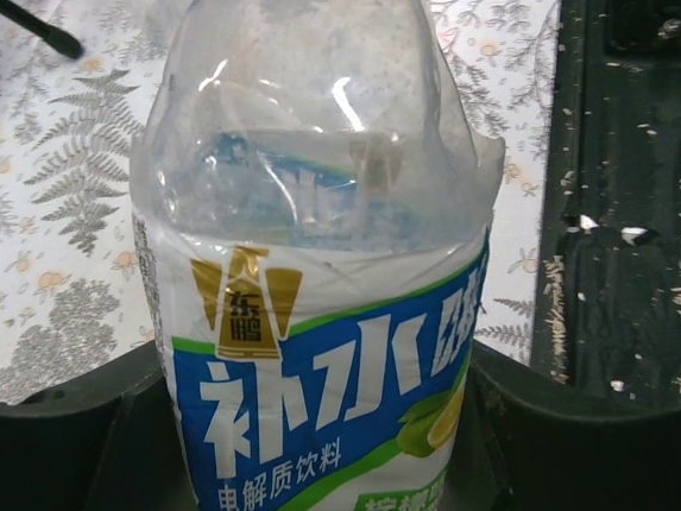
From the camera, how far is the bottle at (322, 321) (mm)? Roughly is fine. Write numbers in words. Sixty-five millimetres
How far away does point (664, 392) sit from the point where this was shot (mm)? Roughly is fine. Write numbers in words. Two hundred sixty-two millimetres
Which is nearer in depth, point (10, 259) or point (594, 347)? Point (594, 347)
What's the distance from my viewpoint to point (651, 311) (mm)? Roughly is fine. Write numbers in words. Two hundred seventy-four millimetres
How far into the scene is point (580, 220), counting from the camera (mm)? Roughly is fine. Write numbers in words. Two hundred ninety-six millimetres
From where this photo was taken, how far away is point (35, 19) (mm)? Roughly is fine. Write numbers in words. Three hundred forty-four millimetres
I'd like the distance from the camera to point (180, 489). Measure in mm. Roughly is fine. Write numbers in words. Seventy-seven millimetres
